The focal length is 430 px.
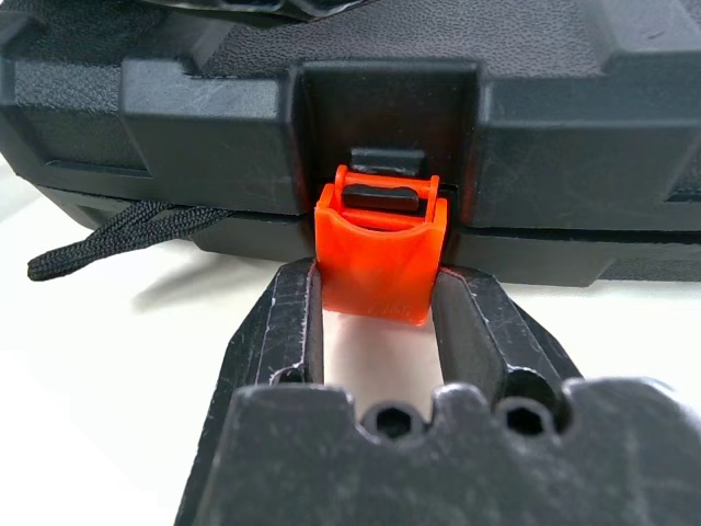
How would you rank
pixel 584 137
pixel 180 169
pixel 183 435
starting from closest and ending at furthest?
pixel 584 137, pixel 180 169, pixel 183 435

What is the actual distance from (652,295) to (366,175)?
8.7 cm

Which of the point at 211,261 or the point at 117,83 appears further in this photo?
the point at 211,261

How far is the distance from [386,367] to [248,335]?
0.181 ft

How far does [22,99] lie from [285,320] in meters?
0.079

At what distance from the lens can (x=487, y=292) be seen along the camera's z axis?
0.270 feet

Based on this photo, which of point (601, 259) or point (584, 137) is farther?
point (601, 259)

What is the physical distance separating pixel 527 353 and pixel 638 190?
4.1cm

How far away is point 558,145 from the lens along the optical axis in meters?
0.076

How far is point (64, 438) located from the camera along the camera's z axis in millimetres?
121

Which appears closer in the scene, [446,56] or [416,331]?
[446,56]

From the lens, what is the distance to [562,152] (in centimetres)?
7.7

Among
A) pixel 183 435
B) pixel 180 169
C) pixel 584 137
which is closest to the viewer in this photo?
pixel 584 137

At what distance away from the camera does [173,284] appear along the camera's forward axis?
141 millimetres

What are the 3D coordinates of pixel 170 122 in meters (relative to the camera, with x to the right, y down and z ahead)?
(-0.035, -0.028, 0.085)

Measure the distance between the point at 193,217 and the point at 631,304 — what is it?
0.383 feet

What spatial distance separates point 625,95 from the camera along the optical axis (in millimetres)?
73

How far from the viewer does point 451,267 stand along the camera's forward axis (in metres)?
0.097

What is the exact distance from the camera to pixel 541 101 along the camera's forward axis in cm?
7.5

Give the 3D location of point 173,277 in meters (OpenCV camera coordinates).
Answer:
(-0.057, 0.005, 0.142)

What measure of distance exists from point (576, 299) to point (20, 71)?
0.146m

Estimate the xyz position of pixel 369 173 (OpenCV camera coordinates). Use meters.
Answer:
(0.005, -0.019, 0.094)

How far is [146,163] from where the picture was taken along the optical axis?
96 millimetres
